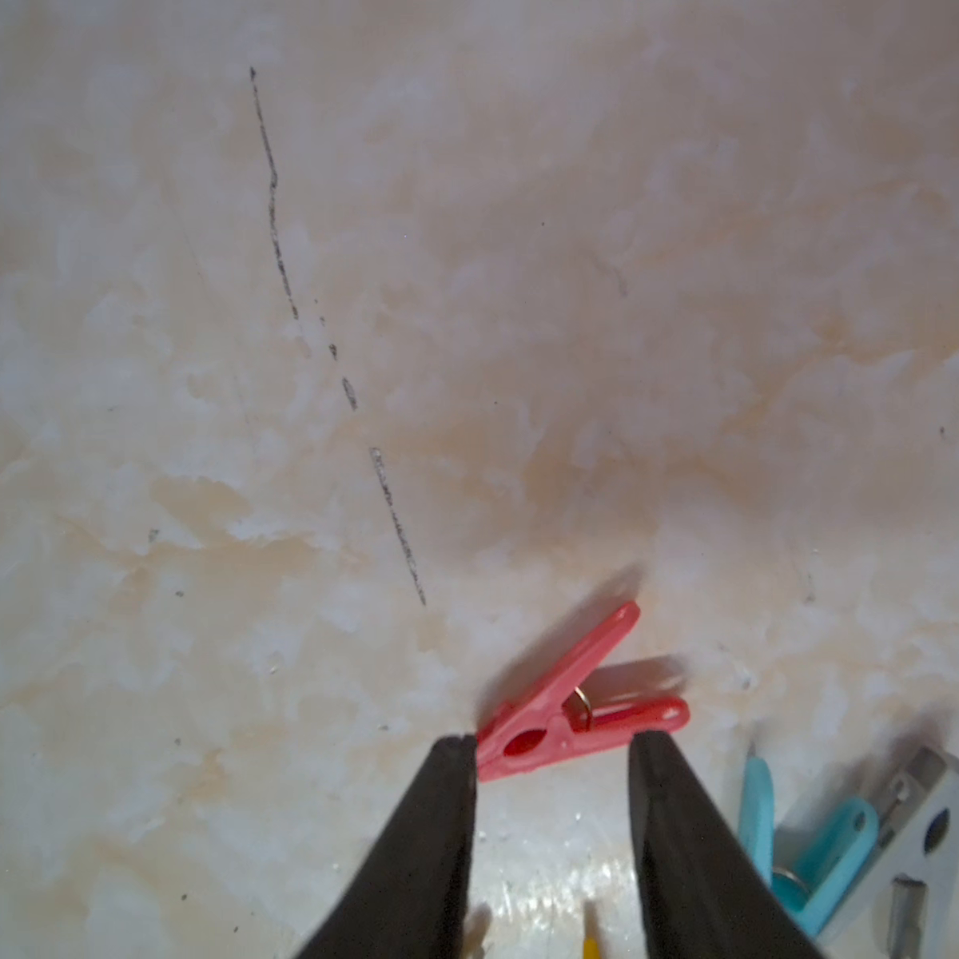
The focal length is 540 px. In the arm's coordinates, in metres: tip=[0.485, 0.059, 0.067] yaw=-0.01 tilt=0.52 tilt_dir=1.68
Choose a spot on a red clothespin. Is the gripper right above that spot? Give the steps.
Red clothespin: at (538, 734)
Going straight down, the gripper lands at: (576, 694)
Offset right in the picture ≈ -0.010 m
Offset up in the picture ≈ -0.010 m
Picture right, in the arm's axes = (cos(yaw), sin(yaw)) = (cos(-0.01), sin(-0.01)) = (1.000, -0.010)
Picture up, in the arm's axes = (-sin(yaw), cos(yaw)) = (0.010, 1.000)
Move = offset right · picture right + offset up · picture up = -0.010 · (1.000, -0.010) + (-0.010) · (0.010, 1.000) = (-0.010, -0.010) m
Goal = tip + move = (0.485, 0.059) + (-0.010, -0.010) = (0.475, 0.049) m
Distance to move = √((-0.010)² + (-0.010)²) = 0.014 m
Lined up (within 0.02 m)? 0.014 < 0.02, so yes
